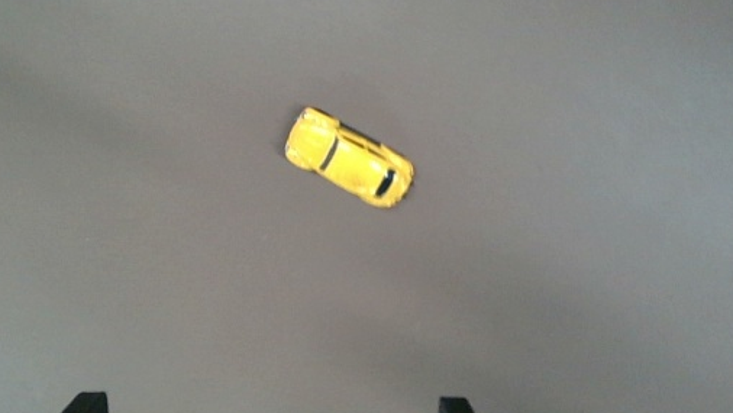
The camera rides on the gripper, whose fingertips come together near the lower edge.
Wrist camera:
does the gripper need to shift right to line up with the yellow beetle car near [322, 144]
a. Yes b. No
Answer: a. Yes
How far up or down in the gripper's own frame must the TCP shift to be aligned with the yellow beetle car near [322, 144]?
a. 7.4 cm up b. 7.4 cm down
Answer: a. 7.4 cm up
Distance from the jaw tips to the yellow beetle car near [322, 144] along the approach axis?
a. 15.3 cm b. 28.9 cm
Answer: b. 28.9 cm
